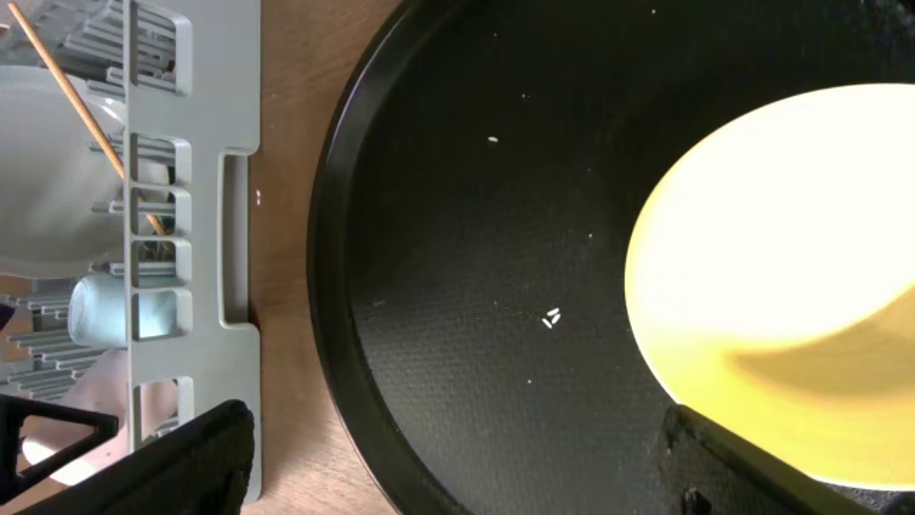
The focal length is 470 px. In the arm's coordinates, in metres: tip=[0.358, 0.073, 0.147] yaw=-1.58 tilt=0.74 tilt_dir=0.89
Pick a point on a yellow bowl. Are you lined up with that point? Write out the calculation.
Yellow bowl: at (769, 259)
Where the gripper would land if lowered vertically: (643, 333)
Offset right in the image ≈ 0.050 m
Offset up in the image ≈ 0.034 m
Image right, in the arm's axes = (cos(yaw), sin(yaw)) = (cos(-1.58), sin(-1.58)) = (-0.009, -1.000)
Image up, in the arm's axes = (-sin(yaw), cos(yaw)) = (1.000, -0.009)
Move = offset right × image right + offset up × image up = 0.050 × (-0.009, -1.000) + 0.034 × (1.000, -0.009) = (0.034, -0.050) m
Goal = tip + move = (0.358, 0.073) + (0.034, -0.050) = (0.392, 0.023) m
Length of the move = √(0.034² + (-0.050)²) = 0.060 m
Lined up (within 0.02 m)? 0.060 ≥ 0.02, so no
